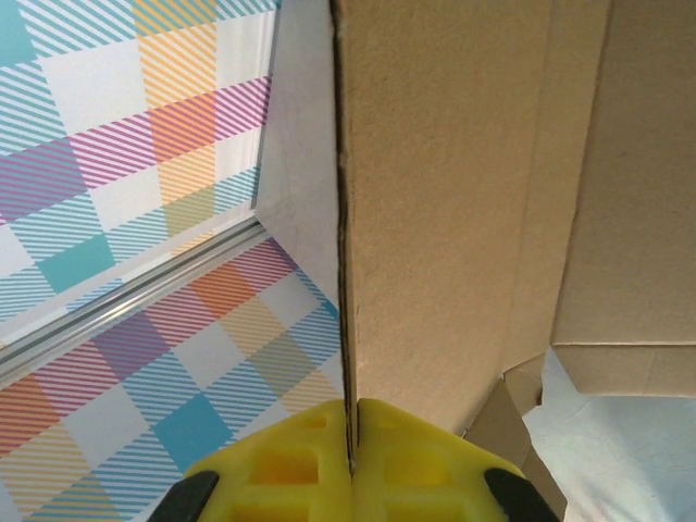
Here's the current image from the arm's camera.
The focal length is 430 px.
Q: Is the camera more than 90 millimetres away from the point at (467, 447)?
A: No.
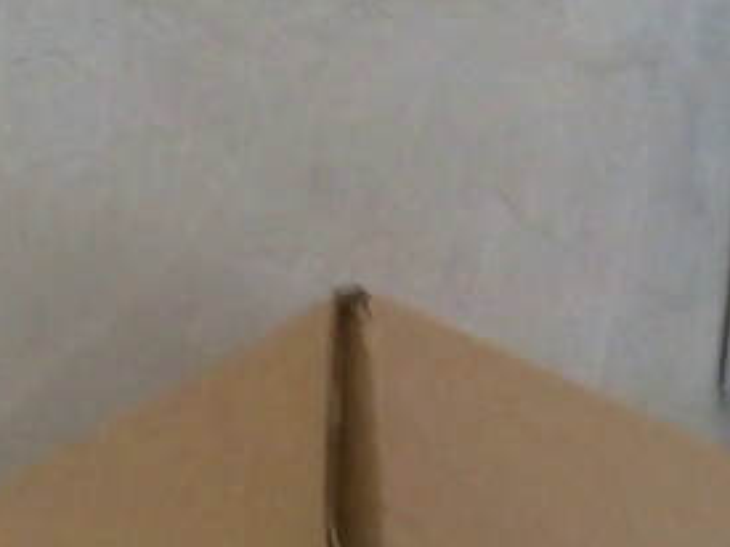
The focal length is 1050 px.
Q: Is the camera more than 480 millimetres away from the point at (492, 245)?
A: No.
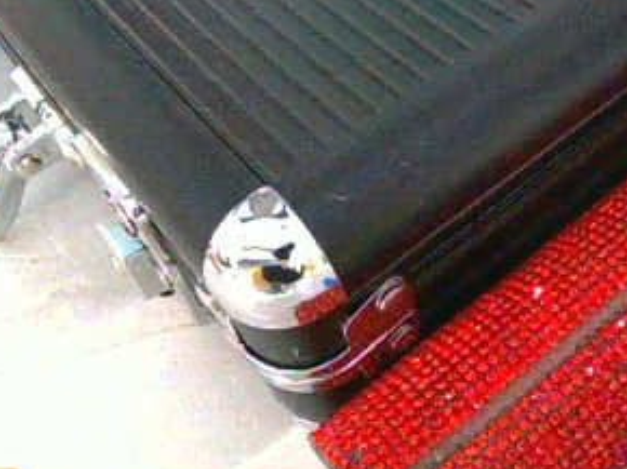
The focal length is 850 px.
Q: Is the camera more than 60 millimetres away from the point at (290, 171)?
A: Yes.
